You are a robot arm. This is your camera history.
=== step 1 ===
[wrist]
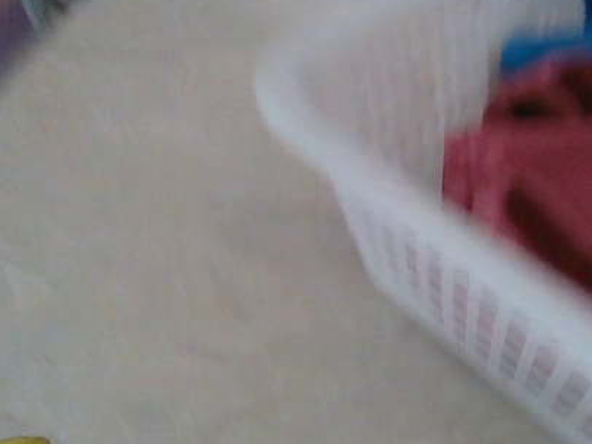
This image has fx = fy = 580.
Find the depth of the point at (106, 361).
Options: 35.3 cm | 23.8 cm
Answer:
23.8 cm
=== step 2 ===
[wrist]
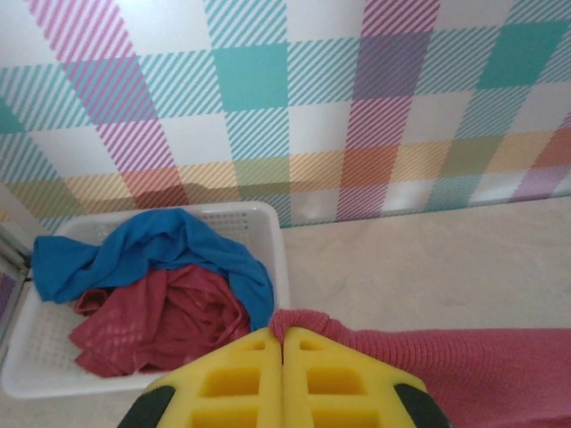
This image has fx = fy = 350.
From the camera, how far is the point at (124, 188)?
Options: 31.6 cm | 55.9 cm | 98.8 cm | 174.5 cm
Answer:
55.9 cm
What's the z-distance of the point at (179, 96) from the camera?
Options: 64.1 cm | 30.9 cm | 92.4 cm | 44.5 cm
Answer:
44.5 cm
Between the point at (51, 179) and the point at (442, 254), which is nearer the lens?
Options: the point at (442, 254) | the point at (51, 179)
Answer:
the point at (51, 179)
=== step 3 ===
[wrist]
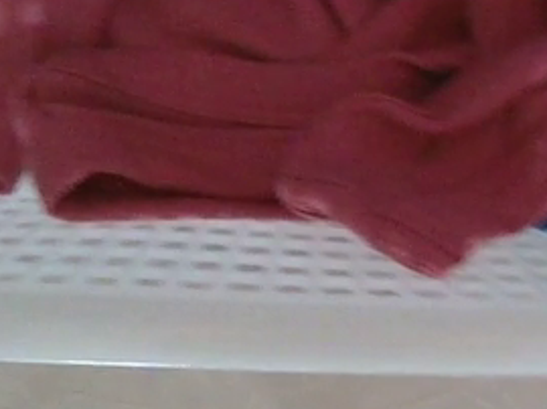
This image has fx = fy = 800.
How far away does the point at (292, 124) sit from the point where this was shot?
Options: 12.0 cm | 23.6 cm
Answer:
23.6 cm
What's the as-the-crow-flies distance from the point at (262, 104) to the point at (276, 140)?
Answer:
1.2 cm
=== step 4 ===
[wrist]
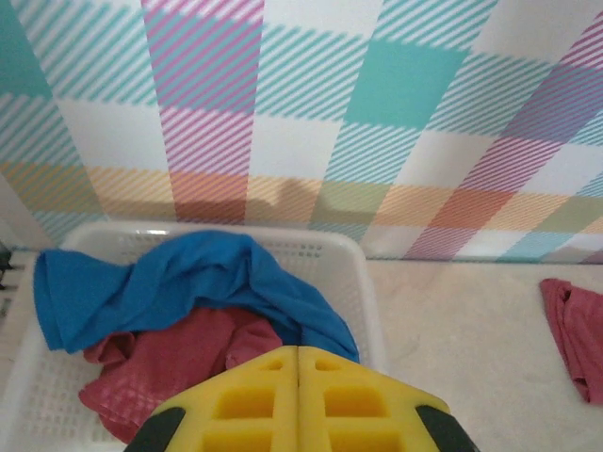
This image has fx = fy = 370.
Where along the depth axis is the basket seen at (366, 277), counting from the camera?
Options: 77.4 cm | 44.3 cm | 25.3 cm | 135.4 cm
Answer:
44.3 cm
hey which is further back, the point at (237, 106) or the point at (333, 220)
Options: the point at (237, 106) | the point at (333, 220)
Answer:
the point at (333, 220)
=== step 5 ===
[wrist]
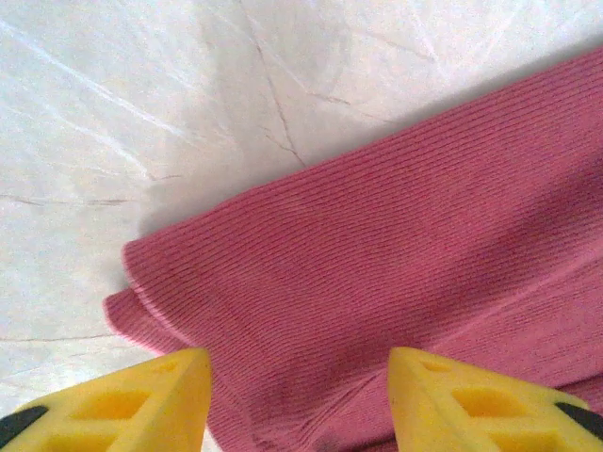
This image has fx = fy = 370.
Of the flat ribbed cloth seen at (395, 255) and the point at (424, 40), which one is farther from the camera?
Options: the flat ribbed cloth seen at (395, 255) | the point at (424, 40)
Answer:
the flat ribbed cloth seen at (395, 255)
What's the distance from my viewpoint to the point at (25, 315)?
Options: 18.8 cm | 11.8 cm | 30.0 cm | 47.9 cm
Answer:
11.8 cm
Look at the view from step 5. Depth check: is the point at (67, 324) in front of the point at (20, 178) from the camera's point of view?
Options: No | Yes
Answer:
No
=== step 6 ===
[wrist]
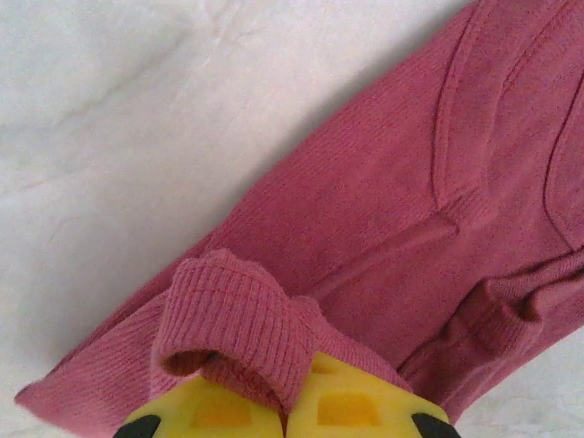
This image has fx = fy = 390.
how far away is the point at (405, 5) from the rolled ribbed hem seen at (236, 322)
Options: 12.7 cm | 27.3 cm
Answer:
12.7 cm
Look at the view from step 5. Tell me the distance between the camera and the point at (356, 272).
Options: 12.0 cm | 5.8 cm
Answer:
12.0 cm
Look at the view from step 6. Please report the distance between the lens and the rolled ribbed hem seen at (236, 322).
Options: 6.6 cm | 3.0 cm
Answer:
6.6 cm
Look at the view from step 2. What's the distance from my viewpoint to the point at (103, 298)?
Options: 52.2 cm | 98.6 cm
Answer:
52.2 cm
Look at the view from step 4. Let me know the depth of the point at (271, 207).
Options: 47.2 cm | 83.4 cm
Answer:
47.2 cm
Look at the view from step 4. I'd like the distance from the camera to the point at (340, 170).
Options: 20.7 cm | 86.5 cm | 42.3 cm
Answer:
42.3 cm
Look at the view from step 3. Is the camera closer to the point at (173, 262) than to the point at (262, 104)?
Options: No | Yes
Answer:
Yes
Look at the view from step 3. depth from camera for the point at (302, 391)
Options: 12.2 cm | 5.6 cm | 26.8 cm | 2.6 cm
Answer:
26.8 cm
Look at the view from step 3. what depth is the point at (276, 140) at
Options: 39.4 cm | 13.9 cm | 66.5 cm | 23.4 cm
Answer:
23.4 cm
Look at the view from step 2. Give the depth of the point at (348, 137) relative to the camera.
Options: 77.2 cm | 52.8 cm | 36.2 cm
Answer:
52.8 cm
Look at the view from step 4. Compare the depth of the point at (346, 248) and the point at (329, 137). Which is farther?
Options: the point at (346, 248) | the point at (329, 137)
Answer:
the point at (346, 248)
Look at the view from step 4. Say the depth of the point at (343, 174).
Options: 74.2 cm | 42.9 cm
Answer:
42.9 cm
